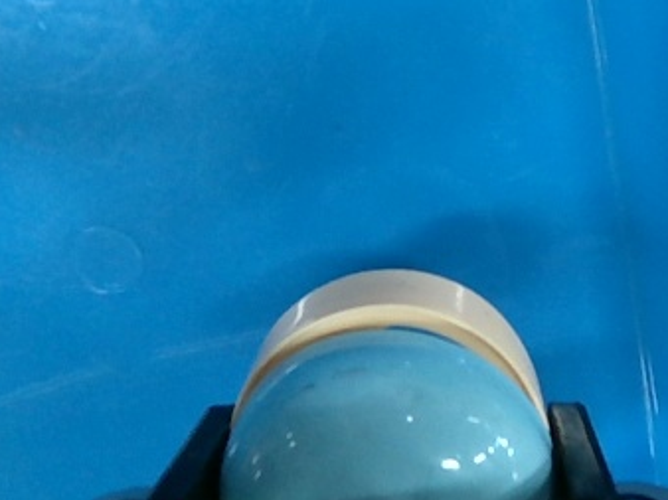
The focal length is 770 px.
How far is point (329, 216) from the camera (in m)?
0.165
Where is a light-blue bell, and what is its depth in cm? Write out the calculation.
Position in the image: (394, 471)
Opposite edges: (226, 448), (552, 448)
Size in the image = 552 − 226 = 326 px
True size ≈ 5.5 cm
Depth = focal length × true size ÷ size in the image = 770 × 5.5 ÷ 326 = 13.0 cm
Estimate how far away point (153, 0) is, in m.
0.149
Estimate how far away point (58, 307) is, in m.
0.172
